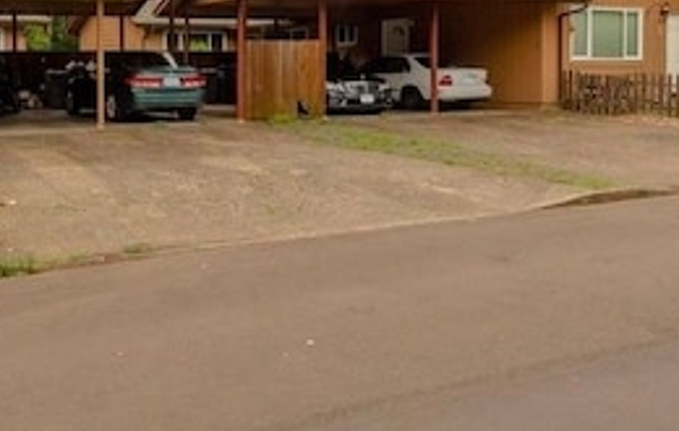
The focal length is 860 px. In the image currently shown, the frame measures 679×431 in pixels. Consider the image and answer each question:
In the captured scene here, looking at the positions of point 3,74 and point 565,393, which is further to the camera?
point 3,74

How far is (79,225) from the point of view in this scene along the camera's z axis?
313 inches

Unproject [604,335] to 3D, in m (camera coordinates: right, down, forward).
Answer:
(1.46, 0.65, 5.52)

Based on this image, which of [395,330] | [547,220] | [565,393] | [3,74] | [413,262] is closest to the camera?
[565,393]

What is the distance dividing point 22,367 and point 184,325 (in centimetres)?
112

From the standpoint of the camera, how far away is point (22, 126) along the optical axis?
1635cm

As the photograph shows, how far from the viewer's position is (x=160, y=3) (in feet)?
73.8

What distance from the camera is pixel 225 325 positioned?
5.35 meters

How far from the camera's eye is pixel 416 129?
17386mm

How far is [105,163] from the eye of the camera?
458 inches

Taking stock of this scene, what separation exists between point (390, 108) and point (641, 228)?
13860 mm

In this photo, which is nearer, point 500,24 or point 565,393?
point 565,393

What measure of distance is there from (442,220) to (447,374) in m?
4.37

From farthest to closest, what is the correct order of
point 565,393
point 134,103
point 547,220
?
point 134,103 > point 547,220 > point 565,393

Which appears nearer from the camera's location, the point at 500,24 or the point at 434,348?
the point at 434,348

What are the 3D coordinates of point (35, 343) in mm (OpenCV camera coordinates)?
(-1744, 750, 4856)

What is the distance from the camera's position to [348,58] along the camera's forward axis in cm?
2636

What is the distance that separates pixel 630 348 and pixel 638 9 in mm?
20740

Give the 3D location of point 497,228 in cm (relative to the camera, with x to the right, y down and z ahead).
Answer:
(142, 8, 868)

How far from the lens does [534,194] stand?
10620 millimetres

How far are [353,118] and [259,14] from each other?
24.2 feet

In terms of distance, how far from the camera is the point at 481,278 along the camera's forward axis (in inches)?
265

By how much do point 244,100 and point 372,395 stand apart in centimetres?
1405
